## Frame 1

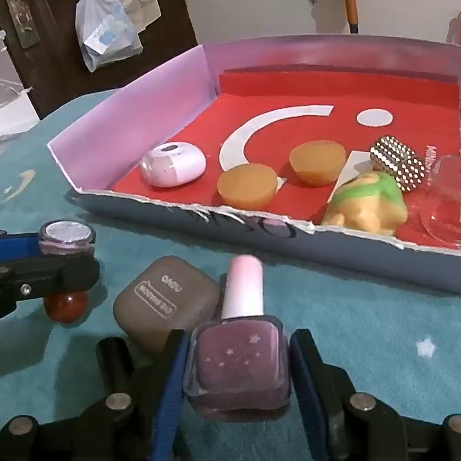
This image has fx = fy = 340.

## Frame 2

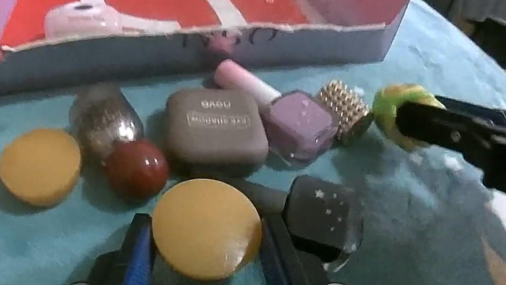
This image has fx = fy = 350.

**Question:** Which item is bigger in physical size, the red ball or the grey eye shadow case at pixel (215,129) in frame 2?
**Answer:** The grey eye shadow case

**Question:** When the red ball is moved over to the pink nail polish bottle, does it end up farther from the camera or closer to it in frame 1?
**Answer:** Closer

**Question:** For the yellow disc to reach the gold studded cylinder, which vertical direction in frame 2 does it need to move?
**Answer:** Up

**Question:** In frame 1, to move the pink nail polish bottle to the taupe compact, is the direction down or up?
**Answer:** Up

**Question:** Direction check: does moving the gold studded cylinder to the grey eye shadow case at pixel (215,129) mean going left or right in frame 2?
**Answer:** Left

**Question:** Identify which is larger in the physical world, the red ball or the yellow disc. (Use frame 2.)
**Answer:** The yellow disc

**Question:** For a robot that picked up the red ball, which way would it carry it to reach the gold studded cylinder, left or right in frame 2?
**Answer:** Right

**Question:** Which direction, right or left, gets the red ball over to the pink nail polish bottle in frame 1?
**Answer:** Right

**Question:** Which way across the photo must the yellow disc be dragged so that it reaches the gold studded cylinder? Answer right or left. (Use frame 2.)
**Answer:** Right

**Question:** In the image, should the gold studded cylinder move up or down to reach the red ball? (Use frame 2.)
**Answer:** Down

